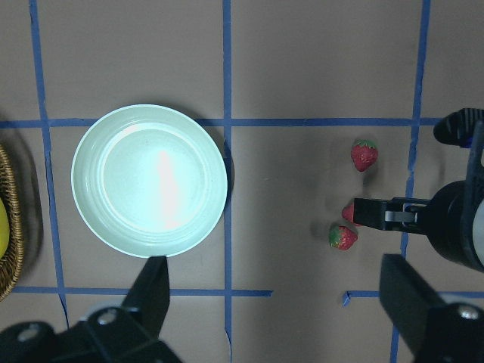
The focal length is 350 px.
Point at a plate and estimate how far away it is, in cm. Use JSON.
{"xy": [148, 174], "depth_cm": 46.3}
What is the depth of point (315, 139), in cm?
45.5
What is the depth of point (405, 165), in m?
0.459
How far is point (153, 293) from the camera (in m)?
0.122
